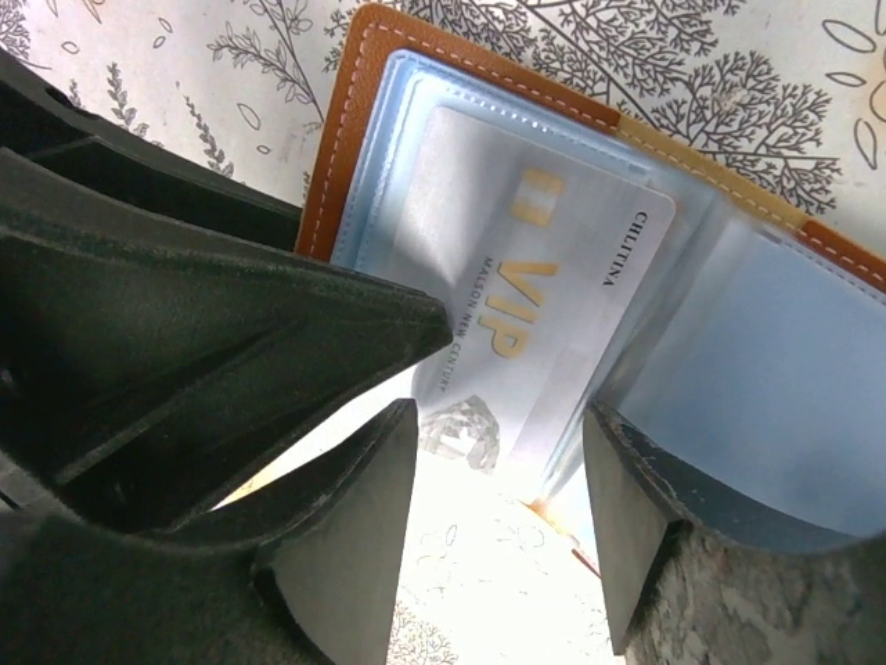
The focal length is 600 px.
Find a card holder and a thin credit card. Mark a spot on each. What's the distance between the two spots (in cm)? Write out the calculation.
Card holder: pixel (870, 408), depth ≈ 11.3 cm
Thin credit card: pixel (528, 232), depth ≈ 12.7 cm
Gap in the image plane ≈ 7.4 cm
Depth gap = 12.7 - 11.3 = 1.4 cm
Total distance = √(gap in the image plane² + depth gap²) = √(7.4² + 1.4²) = 7.5 cm
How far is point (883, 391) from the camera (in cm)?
11.1
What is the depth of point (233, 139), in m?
0.166
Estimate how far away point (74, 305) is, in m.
0.093
